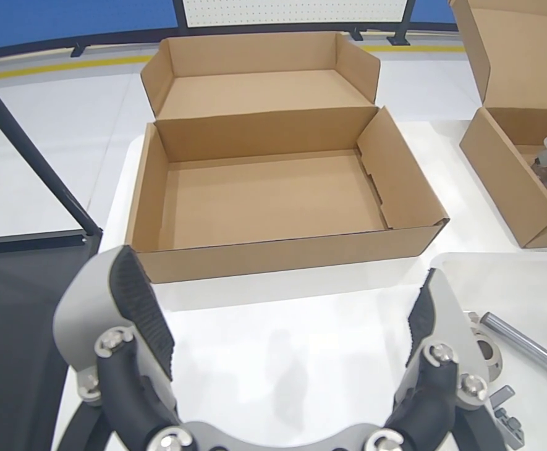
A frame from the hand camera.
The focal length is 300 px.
farther target (pixel <387, 101>, the metal rod at <530, 345>): pixel <387, 101>
distance from camera to pixel <139, 13>: 154.6 cm
pixel <85, 348> depth from viewpoint: 7.7 cm
sensor-to-pixel <104, 53> distance: 163.8 cm
farther from lens, pixel <171, 48> or pixel <63, 220>: pixel <63, 220>
camera-to-pixel <365, 332> distance: 29.4 cm
pixel <85, 348> to the metal rod at <530, 345> dist: 38.2 cm
